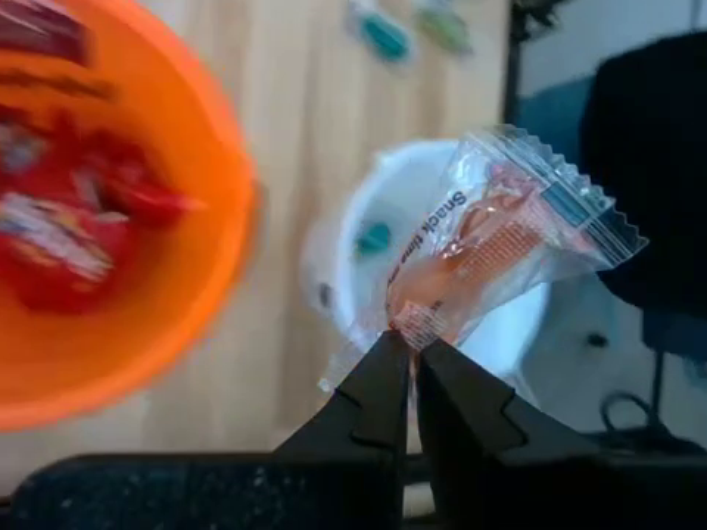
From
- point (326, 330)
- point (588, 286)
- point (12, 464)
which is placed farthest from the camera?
point (588, 286)

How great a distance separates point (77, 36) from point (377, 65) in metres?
0.231

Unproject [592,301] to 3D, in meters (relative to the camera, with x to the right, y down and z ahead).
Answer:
(0.847, 0.128, 1.652)

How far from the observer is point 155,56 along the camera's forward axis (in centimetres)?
19.3

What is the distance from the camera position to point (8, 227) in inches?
9.11

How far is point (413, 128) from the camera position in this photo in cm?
39.4

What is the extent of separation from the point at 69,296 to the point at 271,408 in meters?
0.157

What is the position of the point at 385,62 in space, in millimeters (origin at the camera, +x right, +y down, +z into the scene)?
(26, -161, 380)

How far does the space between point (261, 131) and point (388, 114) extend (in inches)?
4.17

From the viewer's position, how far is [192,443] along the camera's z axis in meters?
0.325

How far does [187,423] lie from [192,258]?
0.146 meters

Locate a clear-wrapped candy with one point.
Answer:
[491,228]

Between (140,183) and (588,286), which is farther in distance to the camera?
(588,286)

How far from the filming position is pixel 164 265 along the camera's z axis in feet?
0.862

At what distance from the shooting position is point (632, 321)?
5.772 ft

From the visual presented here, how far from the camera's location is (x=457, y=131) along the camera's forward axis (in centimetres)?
41.3

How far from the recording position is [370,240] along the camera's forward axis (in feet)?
1.202

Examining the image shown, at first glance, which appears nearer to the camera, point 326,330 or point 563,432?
point 563,432
